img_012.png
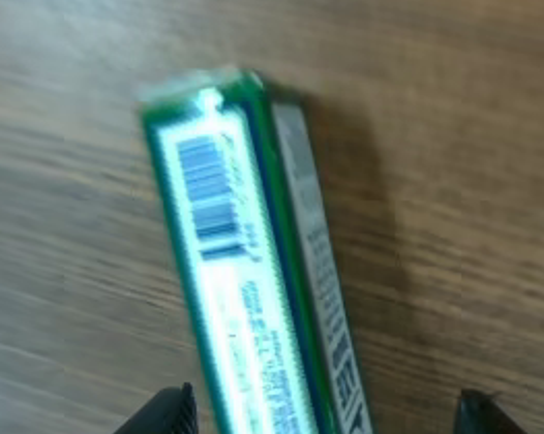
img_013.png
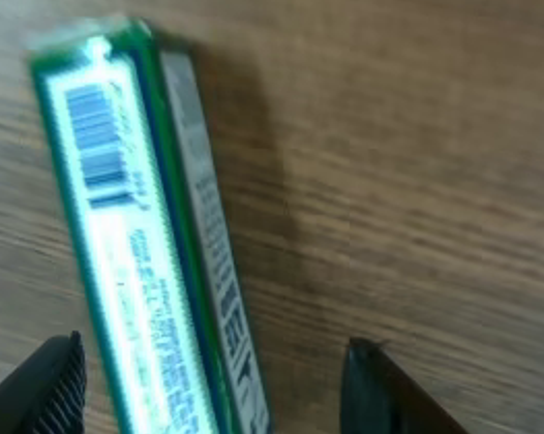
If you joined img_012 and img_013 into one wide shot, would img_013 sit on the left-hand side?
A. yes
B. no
B
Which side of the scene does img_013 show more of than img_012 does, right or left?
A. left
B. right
B
